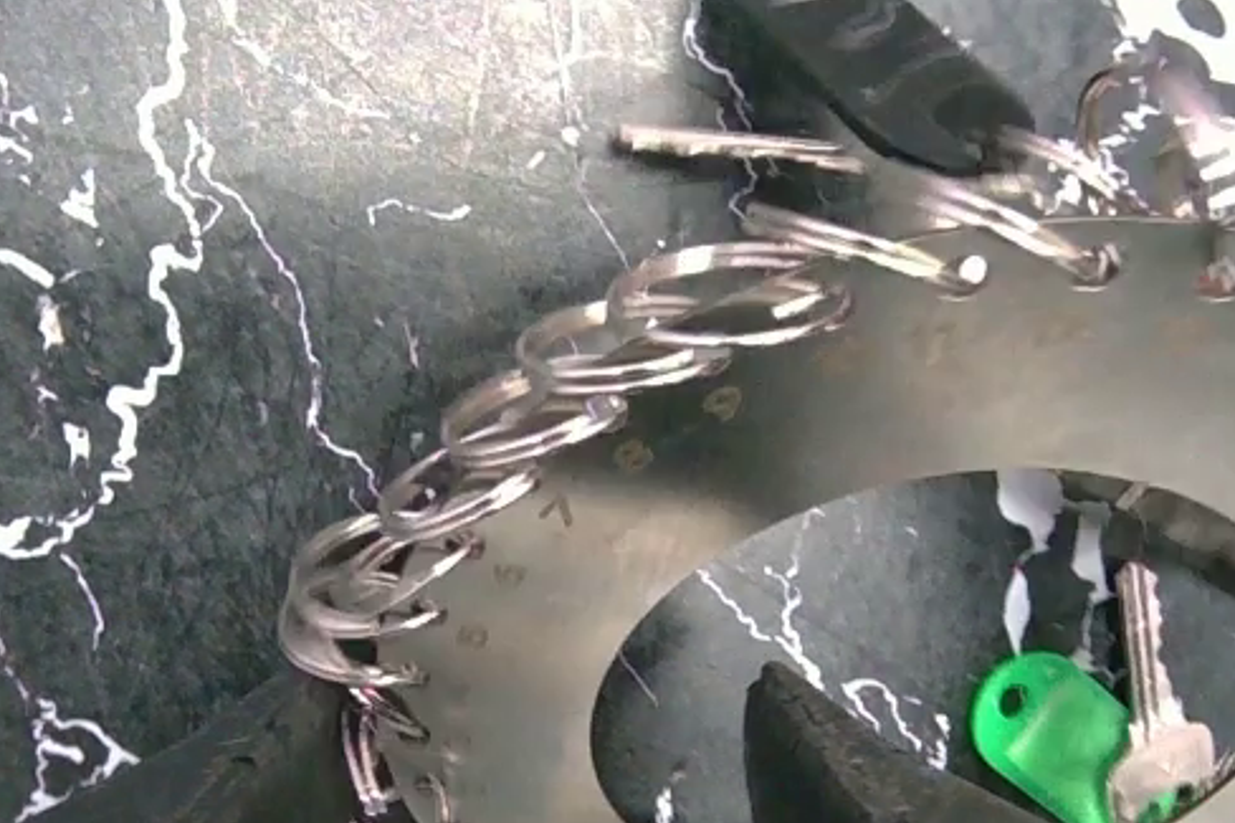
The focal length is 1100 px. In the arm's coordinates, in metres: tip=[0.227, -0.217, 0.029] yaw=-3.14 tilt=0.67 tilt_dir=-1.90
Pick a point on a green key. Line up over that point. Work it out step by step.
Green key: pixel (1048, 717)
Spot straight below the gripper: (544, 680)
Offset right in the picture ≈ 0.087 m
Offset up in the picture ≈ -0.016 m
Picture right, in the arm's axes = (cos(yaw), sin(yaw)) = (cos(-3.14), sin(-3.14)) = (-1.000, -0.002)
Picture up, in the arm's axes = (-sin(yaw), cos(yaw)) = (0.002, -1.000)
Move = offset right * picture right + offset up * picture up = 0.087 * (-1.000, -0.002) + (-0.016) * (0.002, -1.000) = (-0.087, 0.016) m
Goal = tip + move = (0.227, -0.217) + (-0.087, 0.016) = (0.140, -0.201) m
Length of the move = sqrt((-0.087)^2 + 0.016^2) = 0.088 m
Lined up before moving (within 0.02 m)? 0.088 >= 0.02, so no
